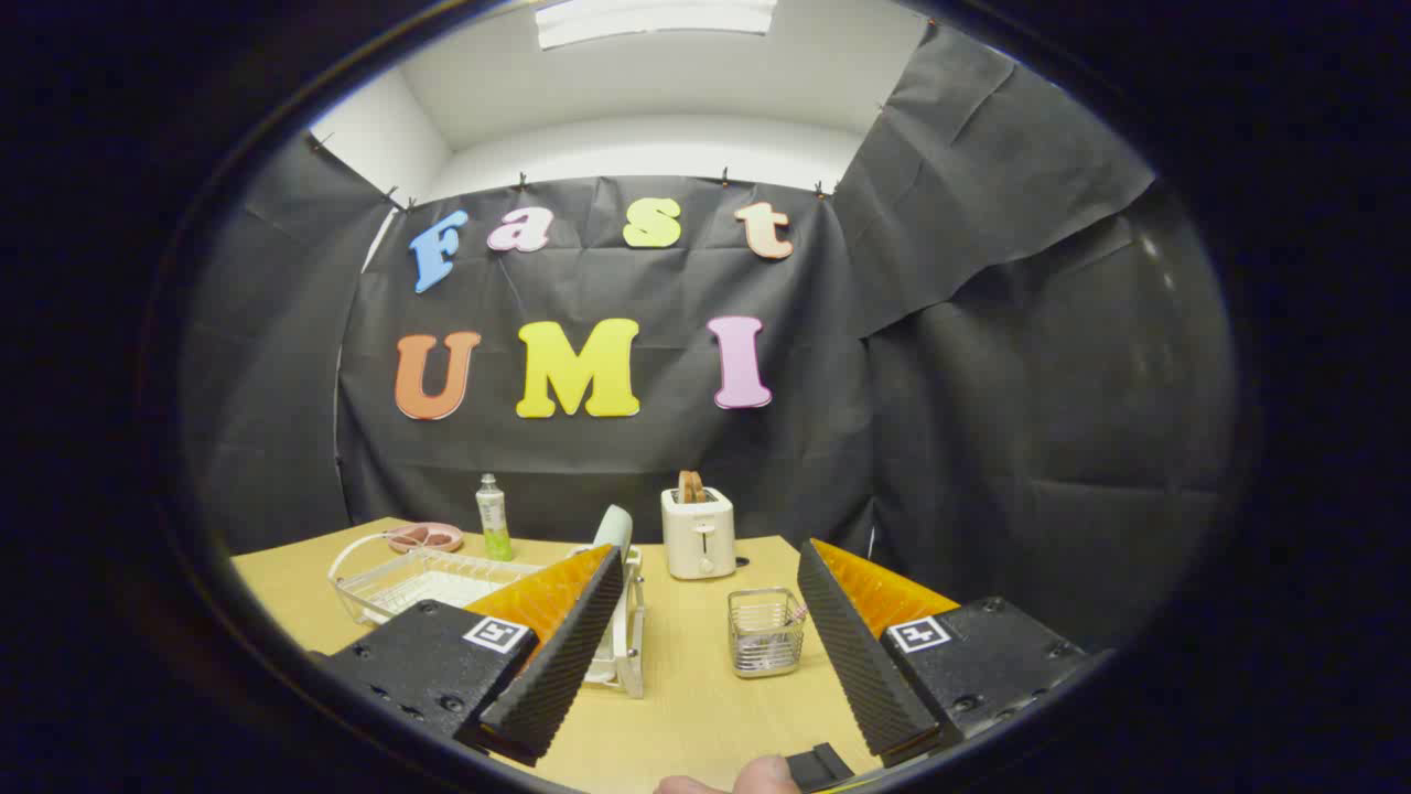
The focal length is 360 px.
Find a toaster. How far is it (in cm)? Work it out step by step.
Position in the image: (698, 533)
Endpoints: (664, 534), (734, 531)
Span in pixels = √((734 - 664)² + (534 - 531)²) = 70 px
True span ≈ 12.2 cm
Distance = focal length × true span / span in pixels = 360 × 12.2 / 70 = 62.7 cm
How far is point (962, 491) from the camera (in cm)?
61.3
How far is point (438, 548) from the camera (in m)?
0.52
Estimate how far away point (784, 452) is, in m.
1.02
